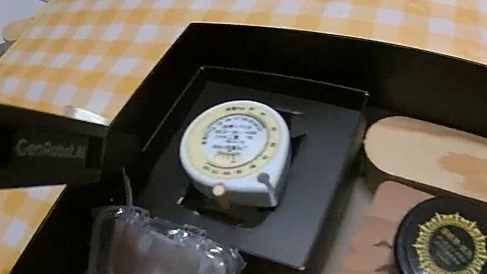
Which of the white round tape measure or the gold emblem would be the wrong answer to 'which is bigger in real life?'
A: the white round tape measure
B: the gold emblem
B
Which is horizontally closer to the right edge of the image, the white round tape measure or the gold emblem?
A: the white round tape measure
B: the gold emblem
B
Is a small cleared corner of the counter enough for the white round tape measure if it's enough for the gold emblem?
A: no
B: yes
A
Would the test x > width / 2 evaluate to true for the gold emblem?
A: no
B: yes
B
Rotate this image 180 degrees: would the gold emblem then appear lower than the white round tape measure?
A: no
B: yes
A
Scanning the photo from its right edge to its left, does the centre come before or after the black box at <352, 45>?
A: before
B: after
B
